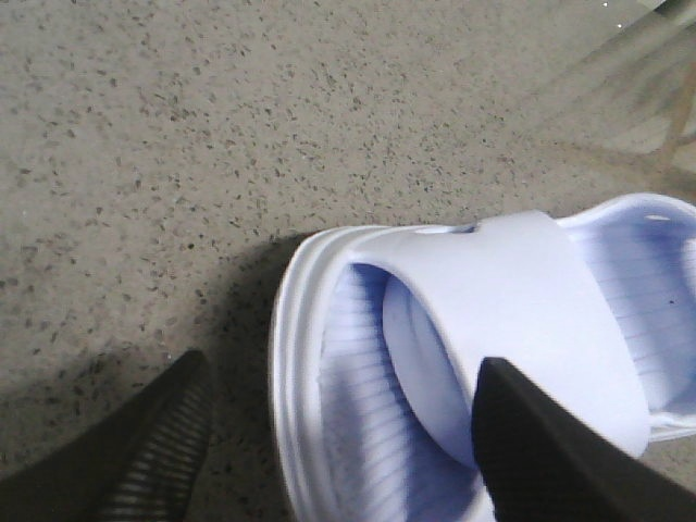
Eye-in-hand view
### In three-dimensional space, how far apart are the spot at <253, 492> and the spot at <405, 108>? Roughly is fine.
0.19 m

### Checking: how far is the spot at <143, 485> from my camera right now? Roughly is fine.
0.08 m

### Say the depth of the spot at <516, 265>. Roughly is fine.
0.18 m

### How far apart, point to point, are the spot at <265, 440> and the spot at <87, 101>? Roughly is fine.
0.11 m

### The spot at <405, 108> — depth? Roughly is fine.
0.27 m

### What is the true 3D distance from the spot at <516, 265> to the spot at <133, 407>? Roughly is fine.
0.13 m

### What is the depth value of the spot at <87, 101>? Roughly is fine.
0.16 m

### Estimate depth: the spot at <253, 492>. Roughly is fine.
0.15 m

